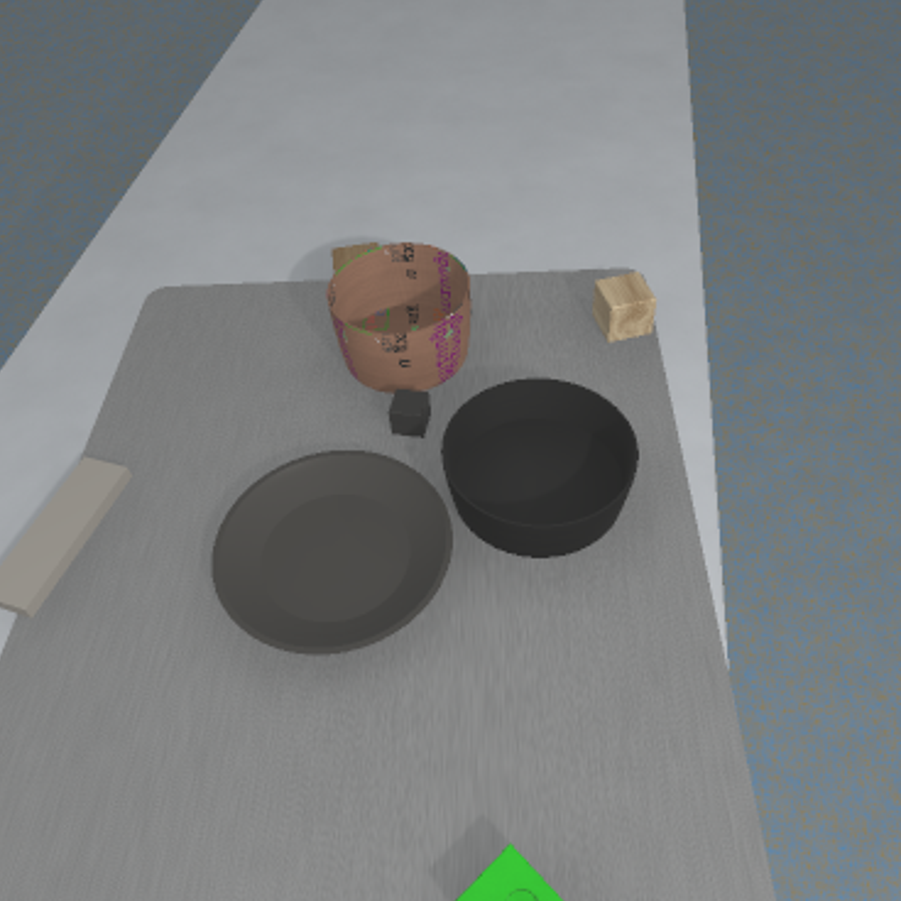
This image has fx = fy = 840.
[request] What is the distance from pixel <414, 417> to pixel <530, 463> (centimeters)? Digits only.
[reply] 8.0
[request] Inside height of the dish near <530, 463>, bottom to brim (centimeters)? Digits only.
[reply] 3.3
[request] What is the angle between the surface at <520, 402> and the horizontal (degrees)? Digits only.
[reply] 83
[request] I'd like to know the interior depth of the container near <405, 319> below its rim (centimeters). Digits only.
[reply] 5.4
